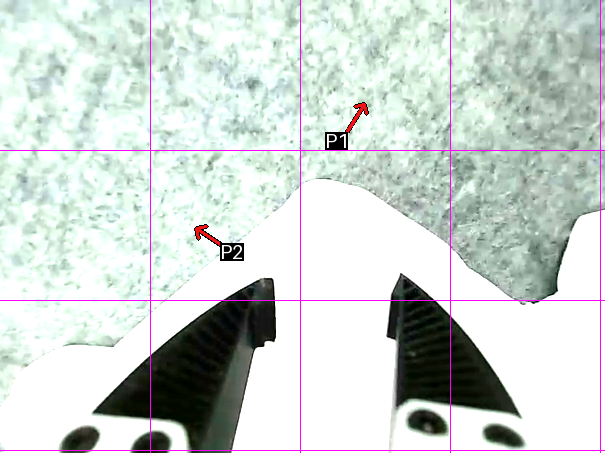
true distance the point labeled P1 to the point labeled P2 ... 3 inches
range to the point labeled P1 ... 5 inches
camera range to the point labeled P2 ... 6 inches
